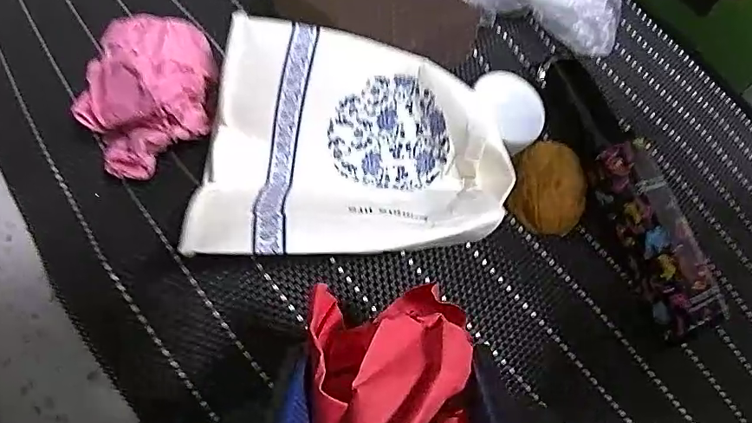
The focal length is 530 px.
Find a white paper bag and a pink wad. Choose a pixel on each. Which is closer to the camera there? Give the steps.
White paper bag: pixel (346, 144), depth ≈ 16.9 cm
Pink wad: pixel (149, 85), depth ≈ 14.8 cm
Compare the depths: 14.8 < 16.9
Closer: pink wad
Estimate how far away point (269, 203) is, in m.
0.15
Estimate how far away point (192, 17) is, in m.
0.20
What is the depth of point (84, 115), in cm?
15.5
